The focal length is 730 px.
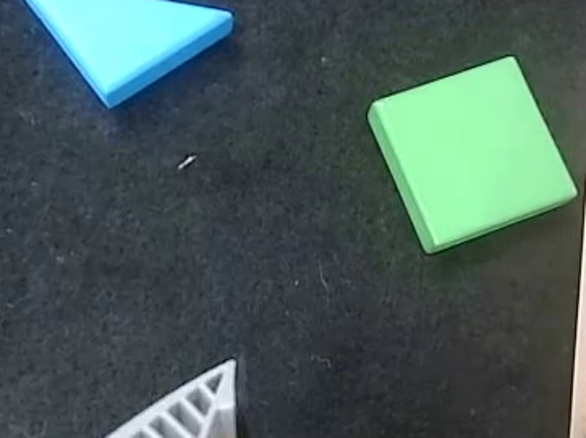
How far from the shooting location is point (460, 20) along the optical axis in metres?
0.180

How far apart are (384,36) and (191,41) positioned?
45 mm

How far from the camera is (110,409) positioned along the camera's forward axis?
14.7cm

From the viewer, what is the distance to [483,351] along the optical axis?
0.158 meters

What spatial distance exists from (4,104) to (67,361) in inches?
2.31

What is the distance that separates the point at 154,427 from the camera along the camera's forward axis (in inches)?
4.47

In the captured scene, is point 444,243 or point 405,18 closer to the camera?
point 444,243

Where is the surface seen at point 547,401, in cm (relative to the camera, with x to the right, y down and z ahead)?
(5.4, 3.9, 15.6)

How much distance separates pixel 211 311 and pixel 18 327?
4.0cm

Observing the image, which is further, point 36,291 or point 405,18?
point 405,18

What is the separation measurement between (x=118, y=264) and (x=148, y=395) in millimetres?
28

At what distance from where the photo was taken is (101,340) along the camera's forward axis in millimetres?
151

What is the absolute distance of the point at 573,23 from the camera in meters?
0.182

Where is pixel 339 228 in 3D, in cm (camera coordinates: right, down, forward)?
(1.0, 0.2, 16.2)

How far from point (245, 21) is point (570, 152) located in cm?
8.1

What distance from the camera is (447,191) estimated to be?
0.160m

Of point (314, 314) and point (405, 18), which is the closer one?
point (314, 314)

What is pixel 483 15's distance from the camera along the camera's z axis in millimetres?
181

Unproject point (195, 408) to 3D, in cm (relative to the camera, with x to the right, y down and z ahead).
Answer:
(-1.6, 3.0, 11.6)

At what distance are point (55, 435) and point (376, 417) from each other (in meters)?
0.065

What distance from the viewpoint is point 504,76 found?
0.553 feet
